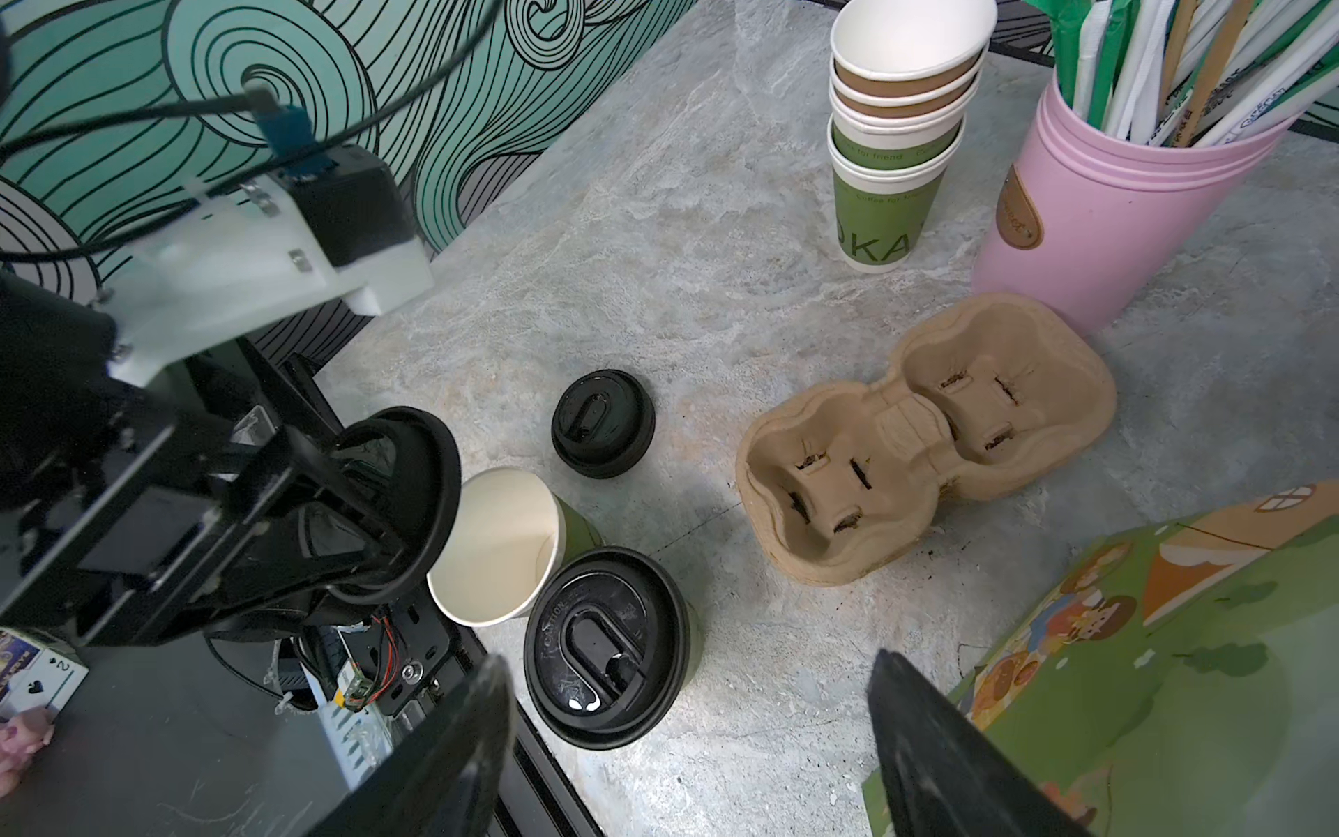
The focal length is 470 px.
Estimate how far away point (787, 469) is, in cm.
32.3
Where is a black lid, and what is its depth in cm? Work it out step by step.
Pixel: (607, 413)
Edge pixels: (565, 462), (641, 385)
Span in pixels = sqrt((641 - 565)^2 + (462 - 385)^2) = 108 px
Actual span ≈ 8.6 cm
Depth = focal length * actual span / span in pixels = 470 * 8.6 / 108 = 37.4 cm
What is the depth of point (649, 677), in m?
0.217
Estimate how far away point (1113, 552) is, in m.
0.254
